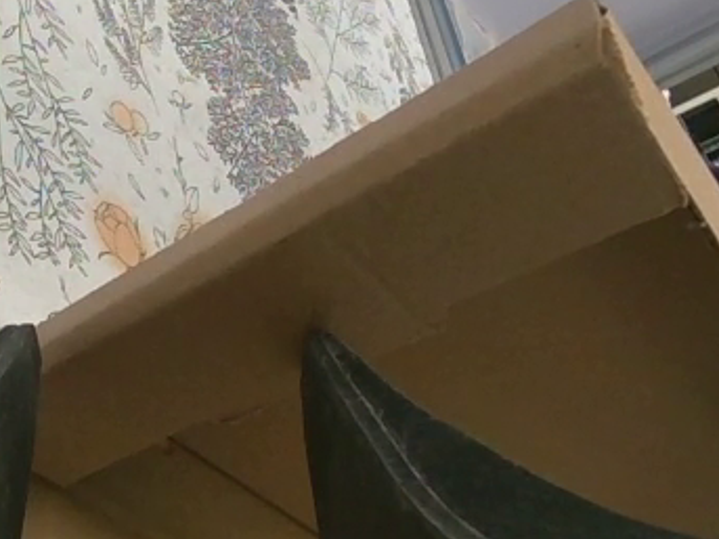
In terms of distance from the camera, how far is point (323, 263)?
0.448ft

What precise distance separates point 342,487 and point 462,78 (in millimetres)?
58

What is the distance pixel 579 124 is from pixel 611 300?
0.226 ft

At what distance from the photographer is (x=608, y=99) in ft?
0.390

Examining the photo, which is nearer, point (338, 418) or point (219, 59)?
point (338, 418)

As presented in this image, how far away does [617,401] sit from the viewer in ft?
0.678

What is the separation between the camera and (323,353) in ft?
0.427

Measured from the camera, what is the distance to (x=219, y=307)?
0.464 feet

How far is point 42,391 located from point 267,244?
0.054m

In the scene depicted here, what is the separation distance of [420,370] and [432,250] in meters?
0.061

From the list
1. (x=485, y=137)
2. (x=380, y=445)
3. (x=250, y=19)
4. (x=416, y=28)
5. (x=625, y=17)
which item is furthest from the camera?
(x=625, y=17)

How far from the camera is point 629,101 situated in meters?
0.119

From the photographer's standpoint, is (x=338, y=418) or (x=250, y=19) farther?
(x=250, y=19)

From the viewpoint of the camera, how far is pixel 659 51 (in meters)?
0.844

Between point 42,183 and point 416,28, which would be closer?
point 42,183

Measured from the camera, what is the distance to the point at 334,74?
0.434 m

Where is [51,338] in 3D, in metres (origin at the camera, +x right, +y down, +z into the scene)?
(-0.053, 0.012, 0.151)

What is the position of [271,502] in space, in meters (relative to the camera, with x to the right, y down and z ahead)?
(-0.022, 0.057, 0.225)

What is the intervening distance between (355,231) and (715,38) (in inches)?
30.68

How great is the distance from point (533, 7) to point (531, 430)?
63.0cm

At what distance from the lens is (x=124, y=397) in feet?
0.513

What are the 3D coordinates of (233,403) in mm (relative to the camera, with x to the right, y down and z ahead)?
(-23, 24, 159)

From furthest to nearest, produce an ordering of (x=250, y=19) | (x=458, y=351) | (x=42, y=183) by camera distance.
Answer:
(x=250, y=19) → (x=42, y=183) → (x=458, y=351)
